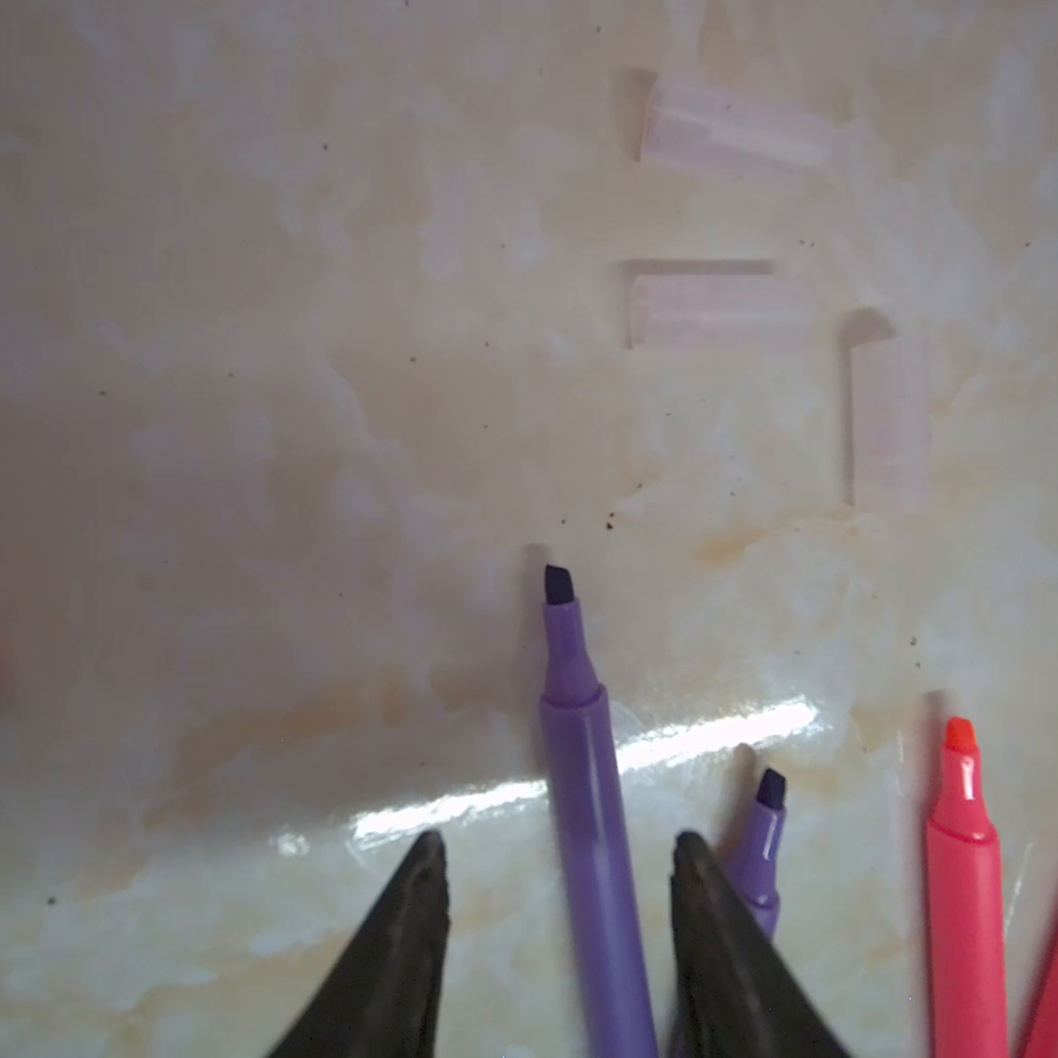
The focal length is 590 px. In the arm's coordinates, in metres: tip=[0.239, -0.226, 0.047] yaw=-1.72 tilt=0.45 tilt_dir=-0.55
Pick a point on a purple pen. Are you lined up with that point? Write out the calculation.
Purple pen: at (574, 711)
Going straight down, the gripper lands at: (527, 755)
Offset right in the picture ≈ 0.008 m
Offset up in the picture ≈ 0.012 m
Picture right, in the arm's axes = (cos(yaw), sin(yaw)) = (cos(-1.72), sin(-1.72)) = (-0.149, -0.989)
Picture up, in the arm's axes = (-sin(yaw), cos(yaw)) = (0.989, -0.149)
Move = offset right × picture right + offset up × picture up = 0.008 × (-0.149, -0.989) + 0.012 × (0.989, -0.149) = (0.011, -0.010) m
Target = tip + move = (0.239, -0.226) + (0.011, -0.010) = (0.250, -0.236) m
Length of the move = √(0.011² + (-0.010)²) = 0.015 m
Lined up (within 0.02 m)? 0.015 < 0.02, so yes
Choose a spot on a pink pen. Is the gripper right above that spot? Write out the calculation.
Pink pen: at (962, 843)
Going straight down, the gripper lands at: (527, 755)
Offset right in the picture ≈ 0.103 m
Offset up in the picture ≈ -0.023 m
Picture right, in the arm's axes = (cos(yaw), sin(yaw)) = (cos(-1.72), sin(-1.72)) = (-0.149, -0.989)
Picture up, in the arm's axes = (-sin(yaw), cos(yaw)) = (0.989, -0.149)
Move = offset right × picture right + offset up × picture up = 0.103 × (-0.149, -0.989) + (-0.023) × (0.989, -0.149) = (-0.038, -0.098) m
Target = tip + move = (0.239, -0.226) + (-0.038, -0.098) = (0.201, -0.324) m
Length of the move = √((-0.038)² + (-0.098)²) = 0.105 m
Lined up (within 0.02 m)? 0.105 ≥ 0.02, so no
